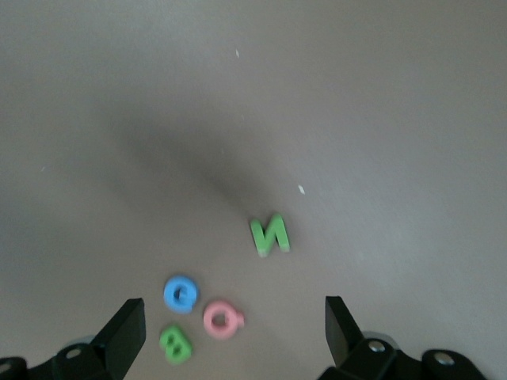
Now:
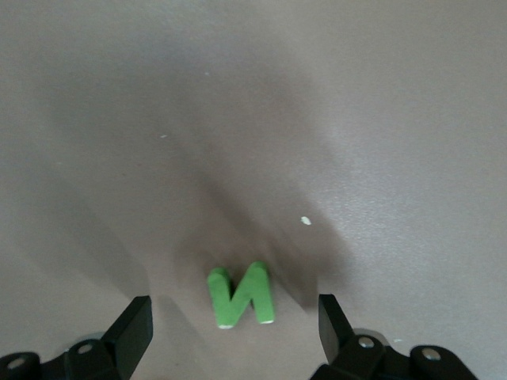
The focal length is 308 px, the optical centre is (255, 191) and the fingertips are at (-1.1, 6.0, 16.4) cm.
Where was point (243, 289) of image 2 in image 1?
[271, 230]
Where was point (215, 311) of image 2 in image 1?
[257, 244]
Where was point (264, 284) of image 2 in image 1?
[282, 226]
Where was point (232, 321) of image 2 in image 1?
[266, 251]
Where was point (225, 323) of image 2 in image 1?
[262, 253]
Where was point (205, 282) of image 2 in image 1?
[249, 227]
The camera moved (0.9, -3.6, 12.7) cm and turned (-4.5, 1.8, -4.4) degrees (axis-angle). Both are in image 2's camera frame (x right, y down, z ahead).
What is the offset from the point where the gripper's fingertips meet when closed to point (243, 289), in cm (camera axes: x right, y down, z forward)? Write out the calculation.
In image 1: (271, 230)
Lens distortion: small
Without the rotation = (271, 230) rotated by (4.5, -1.8, 4.4) degrees = (259, 206)
Shift in y = 206 - 289 = -83 px
Pixels from centre = 206 - 191 = 15 px
Depth = (focal length * move down - pixels from centre * move ahead) / shift = (308 * (-3.6) - 15 * 12.7) / (-83) = (-1108.8 - 190.5) / (-83) = -1299.3 / (-83) = 15.7 cm
Right of the camera = (x - centre x) * depth / focal length = (243 - 255) * 15.7 / 308 = -0.6 cm
Down from the camera = (y - centre y) * depth / focal length = (289 - 191) * 15.7 / 308 = 5.0 cm
Offset = (right, down, depth) - fingertips = (-0.6, 5.0, 15.7) - (-1.1, 6.0, 16.4) = (0.5, -1.0, -0.7) cm
Between the fingers? yes
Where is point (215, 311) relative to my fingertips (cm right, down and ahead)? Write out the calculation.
In image 1: (257, 244)
Lens distortion: small
Without the rotation = (257, 244) rotated by (4.5, -1.8, 4.4) degrees = (244, 219)
Shift in y = 219 - 311 = -92 px
Pixels from centre = 219 - 191 = 28 px
Depth = (focal length * move down - pixels from centre * move ahead) / shift = (308 * (-3.6) - 28 * 12.7) / (-92) = (-1108.8 - 355.6) / (-92) = -1464.4 / (-92) = 15.9 cm
Right of the camera = (x - centre x) * depth / focal length = (215 - 255) * 15.9 / 308 = -2.1 cm
Down from the camera = (y - centre y) * depth / focal length = (311 - 191) * 15.9 / 308 = 6.2 cm
Offset = (right, down, depth) - fingertips = (-2.1, 6.2, 15.9) - (-1.1, 6.0, 16.4) = (-1.0, 0.2, -0.5) cm
Between the fingers? yes
